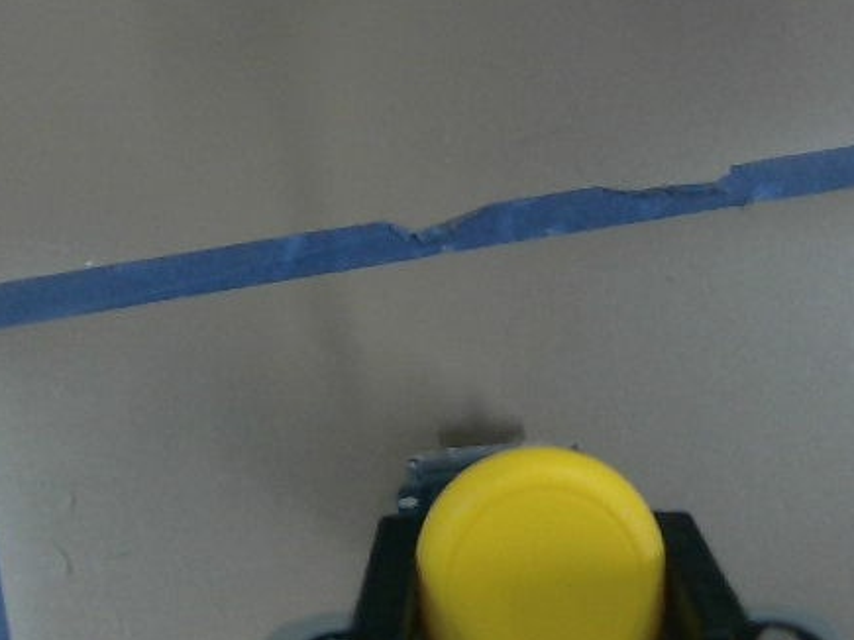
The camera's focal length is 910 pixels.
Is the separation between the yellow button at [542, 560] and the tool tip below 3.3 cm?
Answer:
yes
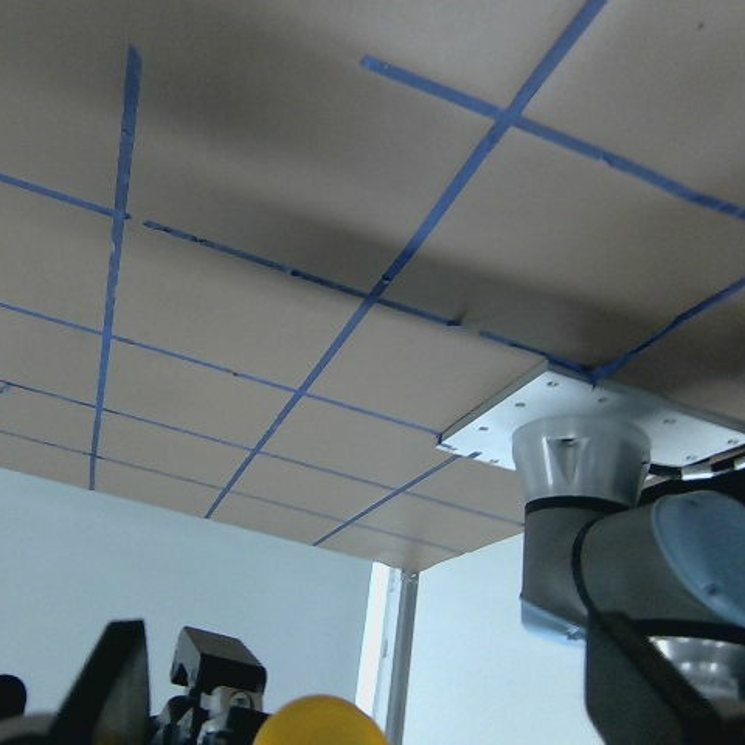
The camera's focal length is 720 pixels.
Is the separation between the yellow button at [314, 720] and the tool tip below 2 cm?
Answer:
no
